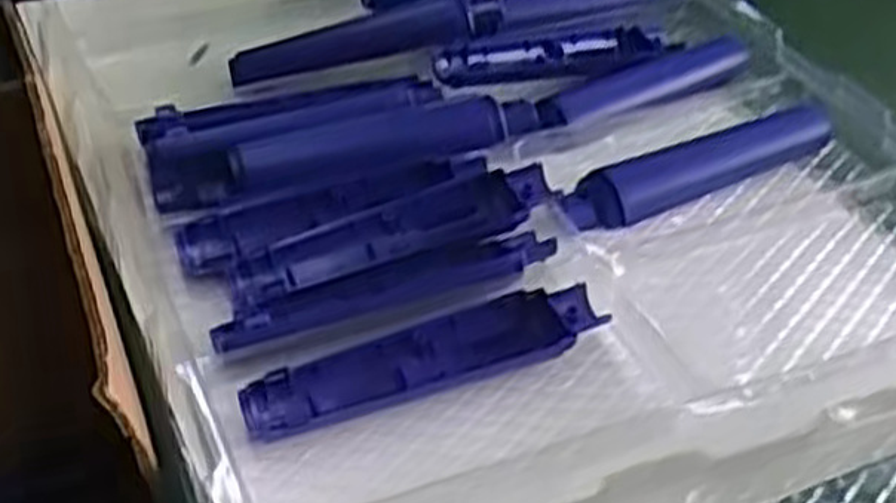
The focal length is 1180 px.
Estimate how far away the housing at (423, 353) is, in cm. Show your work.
Opposite edges: (240, 412), (590, 308)
Actual size ≈ 16.1 cm
Size in the image = √((590 - 240)² + (412 - 308)²) = 365 px
Distance from the camera = focal length × actual size / size in the image = 1180 × 16.1 / 365 = 52.0 cm
